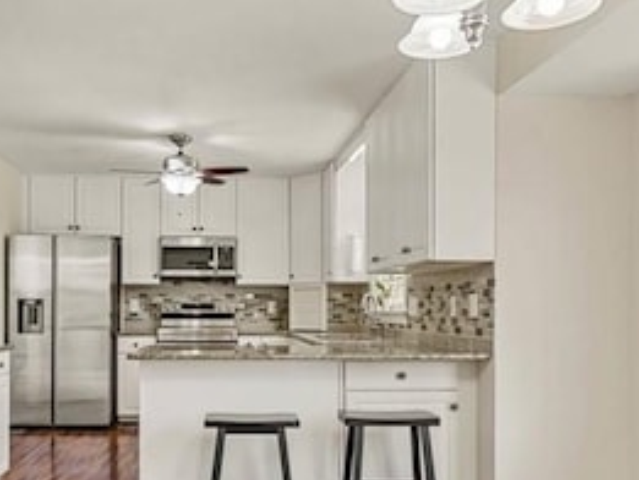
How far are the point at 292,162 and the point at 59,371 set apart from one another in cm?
280

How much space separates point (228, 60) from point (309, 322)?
152 inches

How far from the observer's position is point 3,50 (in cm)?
357

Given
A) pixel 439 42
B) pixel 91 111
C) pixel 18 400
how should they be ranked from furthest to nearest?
pixel 18 400 → pixel 91 111 → pixel 439 42

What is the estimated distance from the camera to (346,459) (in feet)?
12.2

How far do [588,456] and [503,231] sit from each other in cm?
120

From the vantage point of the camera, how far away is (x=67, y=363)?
6.19 m

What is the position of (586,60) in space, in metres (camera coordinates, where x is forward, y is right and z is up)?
(3.28, 1.09, 0.73)

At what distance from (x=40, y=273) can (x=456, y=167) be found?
13.4ft

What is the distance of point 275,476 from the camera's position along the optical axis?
367 cm

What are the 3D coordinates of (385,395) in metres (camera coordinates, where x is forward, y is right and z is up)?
(3.83, 0.34, -0.84)

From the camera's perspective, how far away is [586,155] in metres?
3.83

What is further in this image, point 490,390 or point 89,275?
point 89,275

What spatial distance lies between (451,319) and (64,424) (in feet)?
12.1

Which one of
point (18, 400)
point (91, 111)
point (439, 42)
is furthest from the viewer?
point (18, 400)

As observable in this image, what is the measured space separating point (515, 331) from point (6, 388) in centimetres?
296

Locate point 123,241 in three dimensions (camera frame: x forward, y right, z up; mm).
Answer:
(6790, -1902, -23)

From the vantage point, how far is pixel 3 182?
6.13 meters

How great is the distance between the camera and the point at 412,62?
4029mm

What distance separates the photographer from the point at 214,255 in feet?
22.5

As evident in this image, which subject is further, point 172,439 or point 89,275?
point 89,275

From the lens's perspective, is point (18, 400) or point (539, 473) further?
point (18, 400)

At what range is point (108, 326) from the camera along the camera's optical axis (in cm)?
634
